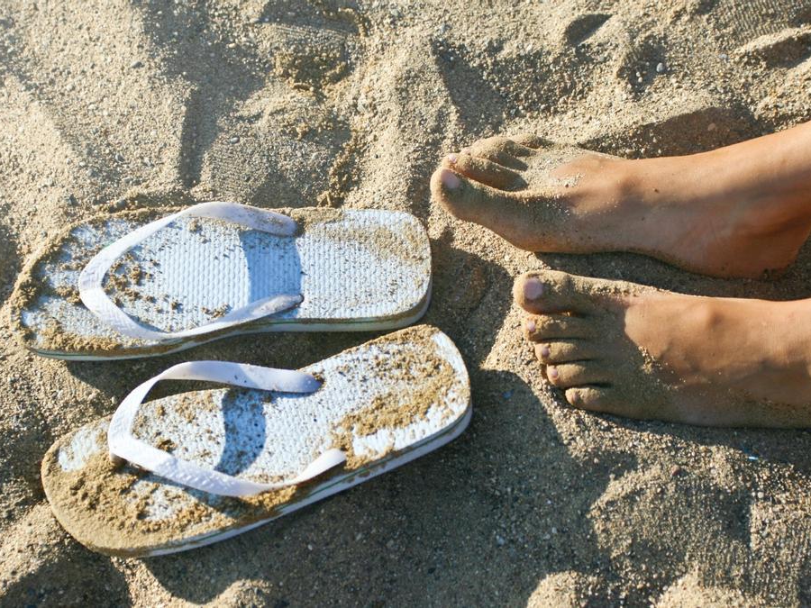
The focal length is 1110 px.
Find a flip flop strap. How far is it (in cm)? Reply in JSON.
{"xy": [193, 469], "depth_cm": 62.8}
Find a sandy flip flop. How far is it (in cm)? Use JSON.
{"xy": [252, 442], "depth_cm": 65.3}
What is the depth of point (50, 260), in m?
0.710
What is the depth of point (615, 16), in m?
0.786
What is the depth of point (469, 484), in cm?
65.1
